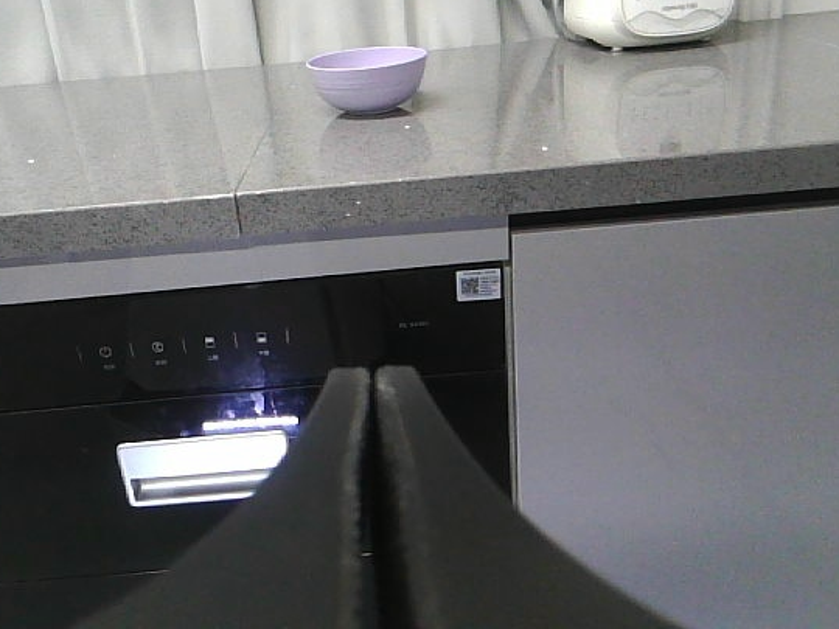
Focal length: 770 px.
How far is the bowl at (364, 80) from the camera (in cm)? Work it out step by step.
Actual size: about 11.4 cm
Opposite edges: (313, 80), (420, 80)
Size in the image = 420 - 313 = 107 px
Depth = focal length * actual size / size in the image = 770 * 11.4 / 107 = 82.0 cm
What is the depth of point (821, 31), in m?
1.063
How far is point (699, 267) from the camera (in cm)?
67.3
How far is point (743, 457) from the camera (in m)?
0.751
